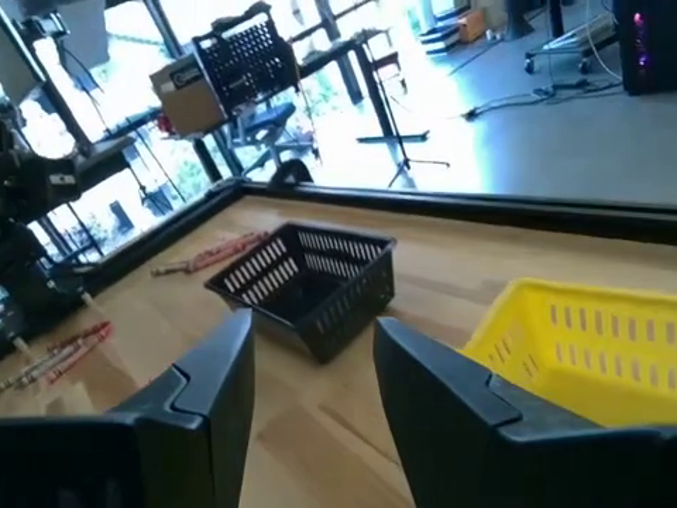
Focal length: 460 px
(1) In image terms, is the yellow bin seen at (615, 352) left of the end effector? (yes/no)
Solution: no
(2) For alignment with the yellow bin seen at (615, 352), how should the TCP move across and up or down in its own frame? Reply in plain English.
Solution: The sideways and vertical offset from the gripper's axis to the yellow bin seen at (615, 352) is 15.5 cm right and 7.0 cm down.
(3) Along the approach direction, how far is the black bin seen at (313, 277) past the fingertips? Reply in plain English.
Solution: The black bin seen at (313, 277) is 32.8 cm ahead.
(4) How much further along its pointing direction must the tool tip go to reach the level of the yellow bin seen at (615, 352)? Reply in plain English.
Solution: 10.0 cm or so.
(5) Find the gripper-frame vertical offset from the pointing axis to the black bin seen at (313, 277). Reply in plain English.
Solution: In the gripper frame, the vertical correction needed to align with the black bin seen at (313, 277) is 12.8 cm down.
